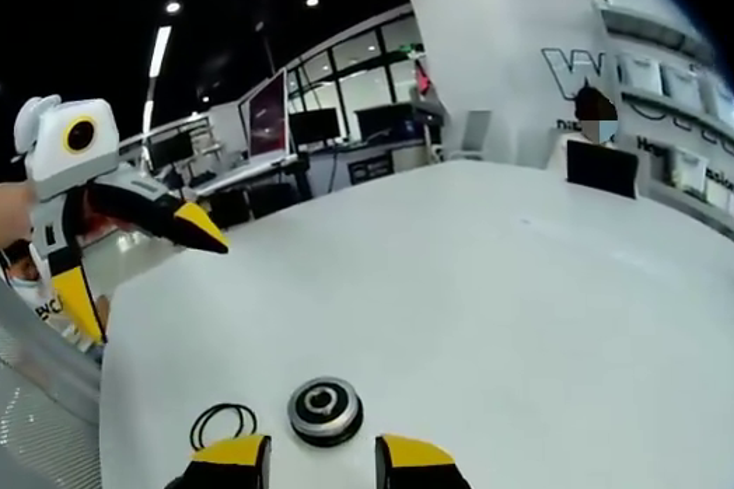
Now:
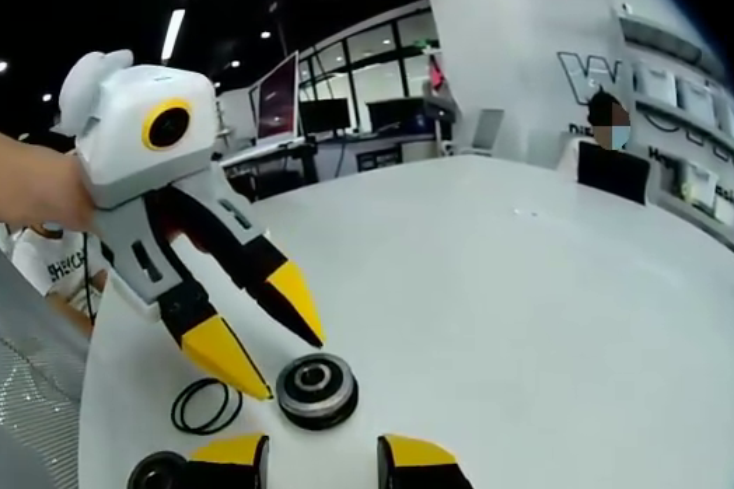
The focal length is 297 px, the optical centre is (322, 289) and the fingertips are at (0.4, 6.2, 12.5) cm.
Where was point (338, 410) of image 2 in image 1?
[345, 429]
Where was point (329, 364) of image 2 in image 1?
[335, 388]
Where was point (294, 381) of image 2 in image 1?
[304, 404]
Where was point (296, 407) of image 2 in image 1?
[307, 427]
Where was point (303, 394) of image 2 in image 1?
[312, 416]
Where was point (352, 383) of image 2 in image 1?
[357, 403]
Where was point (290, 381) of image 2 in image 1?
[300, 404]
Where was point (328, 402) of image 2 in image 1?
[336, 422]
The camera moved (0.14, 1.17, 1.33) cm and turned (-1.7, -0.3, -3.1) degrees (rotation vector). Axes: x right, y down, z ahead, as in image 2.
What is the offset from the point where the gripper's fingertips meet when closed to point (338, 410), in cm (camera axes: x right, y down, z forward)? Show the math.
Same point in image 1: (345, 429)
Lens distortion: small
With the camera's turn undone = (345, 429) rotated by (1.7, 0.3, 3.1) degrees = (339, 419)
Disparity in y = 419 - 410 = 9 px, too small to triangulate
Depth ≈ 13.9 cm
Right of the camera ≈ 0.8 cm
Down from the camera ≈ 6.0 cm
Offset = (right, down, depth) - fingertips = (0.8, 6.0, 13.9) - (0.4, 6.2, 12.5) = (0.4, -0.2, 1.4) cm
Between the fingers? maybe
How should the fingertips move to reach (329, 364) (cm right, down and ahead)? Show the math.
Same point in image 1: (335, 388)
Lens distortion: too large to triangulate
Depth ≈ 15.7 cm
Right of the camera = (x - centre x) · depth / focal length = (329 - 322) · 15.7 / 297 = 0.4 cm
Down from the camera = (y - centre y) · depth / focal length = (364 - 289) · 15.7 / 297 = 4.0 cm
Offset = (right, down, depth) - fingertips = (0.4, 4.0, 15.7) - (0.4, 6.2, 12.5) = (0.0, -2.2, 3.2) cm
Between the fingers? no
